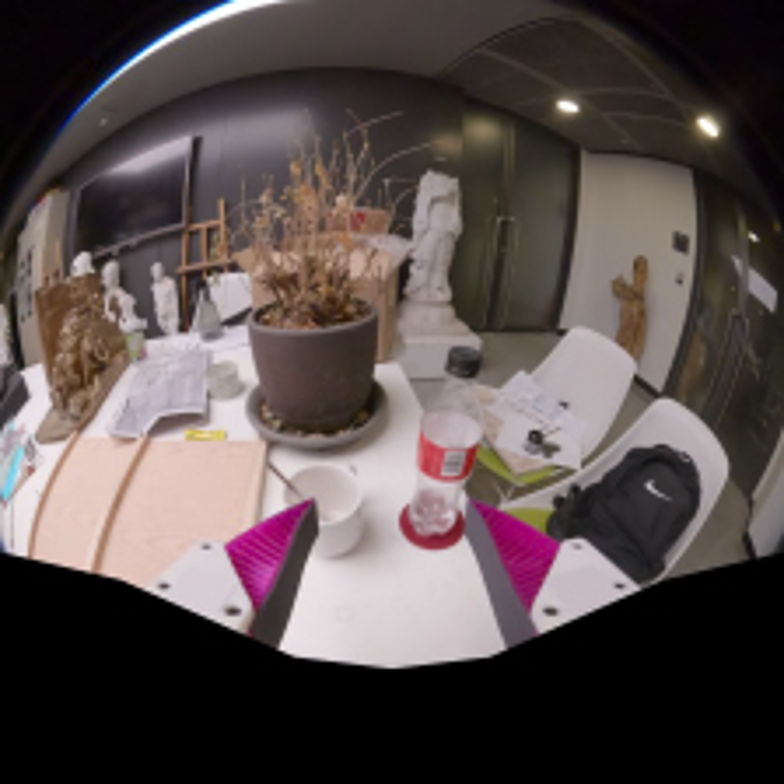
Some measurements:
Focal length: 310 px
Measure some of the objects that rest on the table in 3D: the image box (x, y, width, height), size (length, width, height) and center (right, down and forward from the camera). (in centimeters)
white cup: [284, 462, 80, 98]; [9.7, 7.9, 8.9]; [-7.3, 14.4, 33.9] cm

